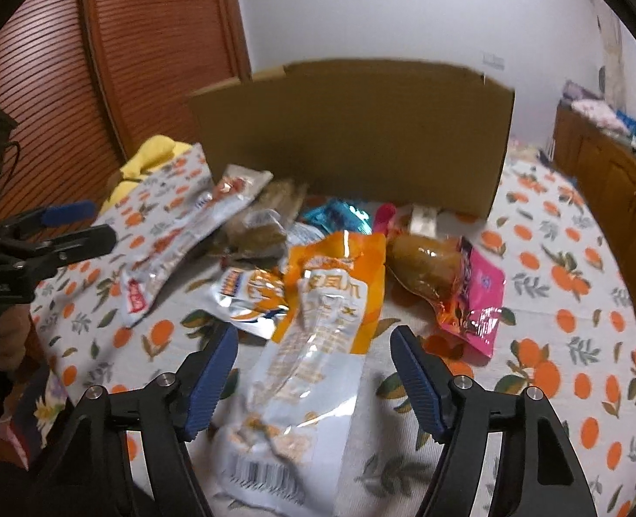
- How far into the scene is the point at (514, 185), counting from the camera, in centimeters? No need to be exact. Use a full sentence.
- The point at (514, 185) is at a depth of 25 centimeters.
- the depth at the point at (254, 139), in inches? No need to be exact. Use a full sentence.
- The camera is separated from the point at (254, 139) by 9 inches.
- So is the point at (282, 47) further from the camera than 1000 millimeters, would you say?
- Yes
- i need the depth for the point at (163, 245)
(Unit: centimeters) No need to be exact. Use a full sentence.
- The camera sees the point at (163, 245) at a depth of 19 centimeters.
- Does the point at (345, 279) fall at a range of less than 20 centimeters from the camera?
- Yes
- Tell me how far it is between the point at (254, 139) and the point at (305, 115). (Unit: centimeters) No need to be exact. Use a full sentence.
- The estimated distance from the point at (305, 115) to the point at (254, 139) is 6 centimeters.
